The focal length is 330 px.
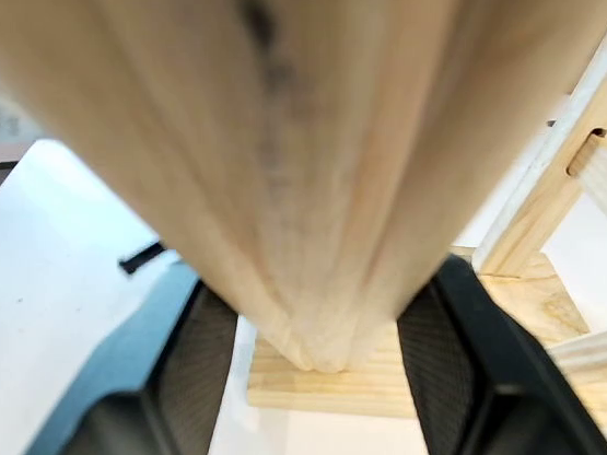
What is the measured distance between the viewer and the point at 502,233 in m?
0.222

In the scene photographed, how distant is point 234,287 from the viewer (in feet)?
0.221

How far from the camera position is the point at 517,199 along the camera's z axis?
0.208 metres

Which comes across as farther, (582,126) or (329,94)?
(582,126)

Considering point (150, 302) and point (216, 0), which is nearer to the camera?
point (216, 0)

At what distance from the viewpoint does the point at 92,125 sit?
0.147ft

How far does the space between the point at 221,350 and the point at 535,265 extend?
10.16 inches

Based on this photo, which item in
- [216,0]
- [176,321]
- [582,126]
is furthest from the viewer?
[582,126]

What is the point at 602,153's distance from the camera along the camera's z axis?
6.50 inches

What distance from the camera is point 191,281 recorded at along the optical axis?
69mm

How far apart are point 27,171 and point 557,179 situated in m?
0.512

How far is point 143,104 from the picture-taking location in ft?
0.141

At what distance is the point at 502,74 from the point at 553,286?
0.255 meters

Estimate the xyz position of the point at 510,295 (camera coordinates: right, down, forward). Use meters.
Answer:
(0.144, 0.048, 0.231)

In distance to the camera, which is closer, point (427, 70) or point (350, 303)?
point (427, 70)

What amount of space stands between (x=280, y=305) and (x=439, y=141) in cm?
4.6

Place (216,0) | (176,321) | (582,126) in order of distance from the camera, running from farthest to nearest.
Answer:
(582,126), (176,321), (216,0)

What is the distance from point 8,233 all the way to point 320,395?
33.0 centimetres

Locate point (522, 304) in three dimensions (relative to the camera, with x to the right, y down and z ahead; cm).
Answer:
(14.9, 5.3, 22.6)

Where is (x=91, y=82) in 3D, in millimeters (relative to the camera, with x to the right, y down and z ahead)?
(-26, -18, 41)

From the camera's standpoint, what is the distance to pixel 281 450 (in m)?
0.184

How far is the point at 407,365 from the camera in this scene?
7.8cm
